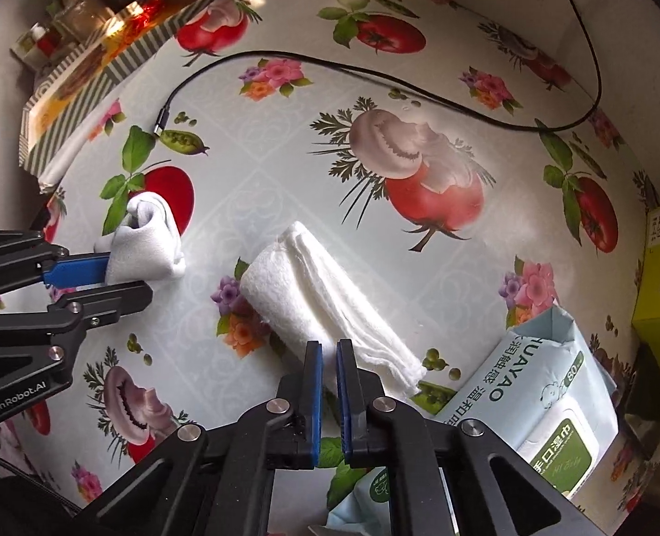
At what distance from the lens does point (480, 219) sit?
0.525 feet

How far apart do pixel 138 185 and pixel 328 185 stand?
0.472ft

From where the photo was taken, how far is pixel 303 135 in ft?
0.570

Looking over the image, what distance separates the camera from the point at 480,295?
0.495 ft

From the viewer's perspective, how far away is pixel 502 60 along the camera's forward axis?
19.2cm

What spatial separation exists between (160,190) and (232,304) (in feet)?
0.334

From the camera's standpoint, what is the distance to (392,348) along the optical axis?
0.123 meters

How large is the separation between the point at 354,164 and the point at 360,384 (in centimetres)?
13.1

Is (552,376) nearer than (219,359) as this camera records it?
Yes

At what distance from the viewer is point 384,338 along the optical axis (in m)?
0.125

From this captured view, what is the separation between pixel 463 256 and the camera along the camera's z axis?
6.13 inches

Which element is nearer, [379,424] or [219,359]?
[379,424]

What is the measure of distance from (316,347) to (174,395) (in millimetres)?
108

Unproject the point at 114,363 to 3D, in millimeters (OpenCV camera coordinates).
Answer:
(-151, 67, 150)

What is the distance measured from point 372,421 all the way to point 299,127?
17.6 centimetres

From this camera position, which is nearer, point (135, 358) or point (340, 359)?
point (340, 359)

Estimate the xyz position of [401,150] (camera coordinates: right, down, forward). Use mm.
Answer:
(46, -76, 170)

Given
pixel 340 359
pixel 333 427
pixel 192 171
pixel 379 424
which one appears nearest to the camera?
pixel 379 424

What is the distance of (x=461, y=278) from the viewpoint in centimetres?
15.3

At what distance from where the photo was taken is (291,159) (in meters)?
0.170

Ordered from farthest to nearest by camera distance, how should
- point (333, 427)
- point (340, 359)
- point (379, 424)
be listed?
point (333, 427), point (340, 359), point (379, 424)

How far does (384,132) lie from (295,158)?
0.202 feet

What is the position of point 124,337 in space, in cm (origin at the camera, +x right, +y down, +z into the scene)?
(-14.0, 4.7, 15.3)
